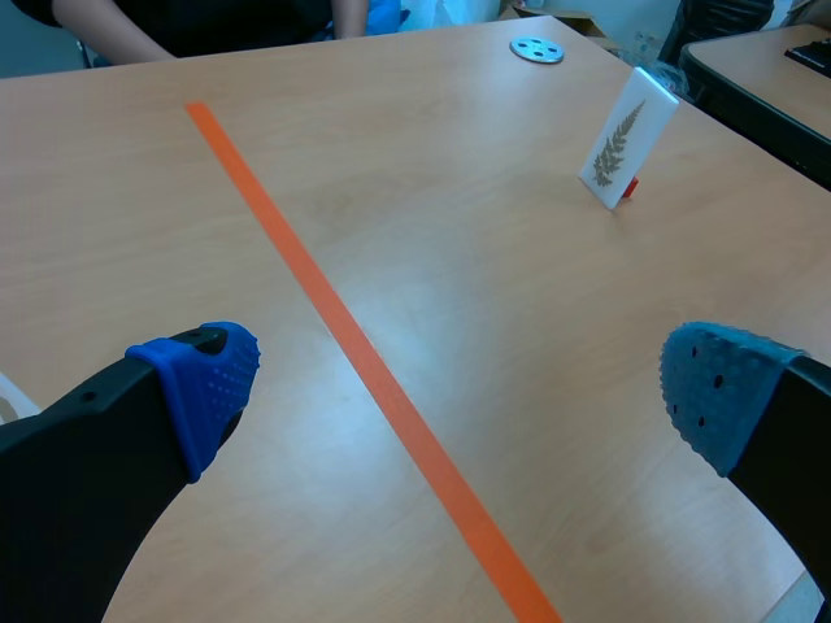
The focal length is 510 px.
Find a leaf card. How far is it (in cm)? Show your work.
Location: (626, 142)
Edge pixels: (597, 196), (658, 82)
Span in the image = sqrt((658 - 597)^2 + (196 - 82)^2) = 129 px
Actual span: about 10.5 cm
Distance from the camera = focal length * actual span / span in the image = 510 * 10.5 / 129 = 41.5 cm
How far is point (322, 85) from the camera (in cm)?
51.9
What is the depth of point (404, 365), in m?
0.337
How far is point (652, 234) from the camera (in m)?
0.454
